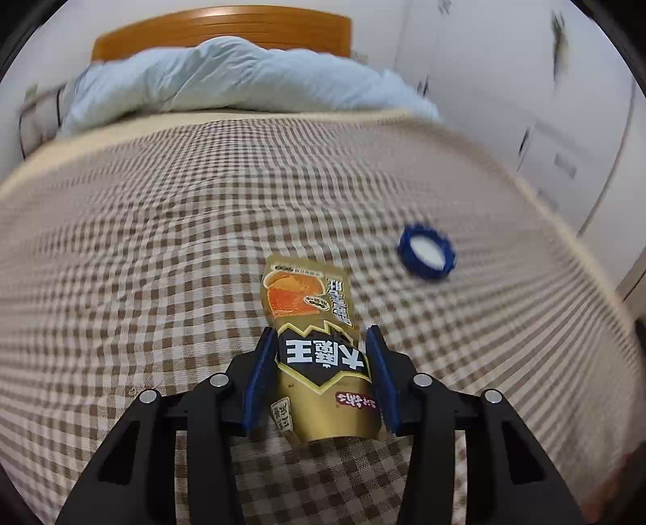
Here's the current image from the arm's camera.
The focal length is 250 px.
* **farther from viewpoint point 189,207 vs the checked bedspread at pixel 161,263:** point 189,207
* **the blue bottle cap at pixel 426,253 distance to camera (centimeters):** 19.0
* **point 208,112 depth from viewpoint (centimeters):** 49.4
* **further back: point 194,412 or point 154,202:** point 154,202
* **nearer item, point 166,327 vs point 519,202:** point 166,327
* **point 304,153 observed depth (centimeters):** 30.9
